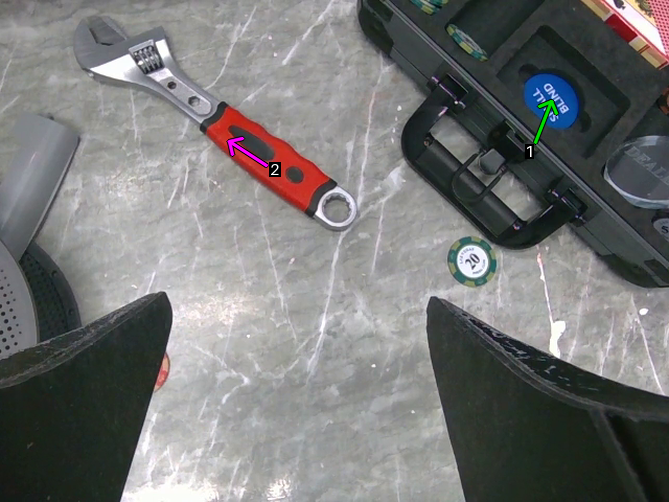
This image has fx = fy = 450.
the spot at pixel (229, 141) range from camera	334 mm
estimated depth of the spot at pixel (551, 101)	360 mm
